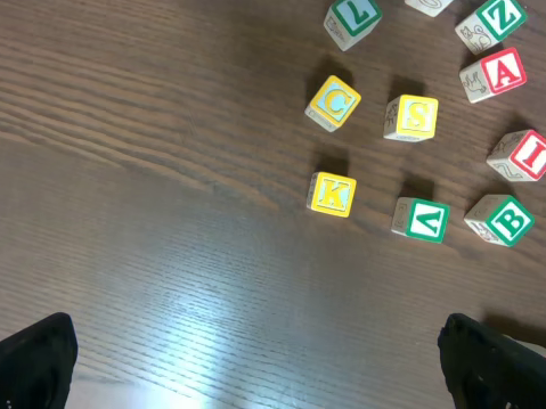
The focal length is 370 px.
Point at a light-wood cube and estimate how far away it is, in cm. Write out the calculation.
Location: (523, 154)
Opposite edges: (501, 139), (544, 173)
Size in pixels = sqrt((544 - 501)**2 + (173 - 139)**2) = 55 px
Physical size ~ 4.1 cm
Distance = focal length * physical size / size in pixels = 370 * 4.1 / 55 = 27.6 cm
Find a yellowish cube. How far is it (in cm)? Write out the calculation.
Location: (332, 191)
Opposite edges: (310, 189), (352, 199)
Size in pixels = sqrt((352 - 310)**2 + (199 - 189)**2) = 43 px
Physical size ~ 3.3 cm
Distance = focal length * physical size / size in pixels = 370 * 3.3 / 43 = 28.4 cm
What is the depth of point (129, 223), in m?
0.317
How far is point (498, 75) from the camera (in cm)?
28.1
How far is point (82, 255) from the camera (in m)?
0.319
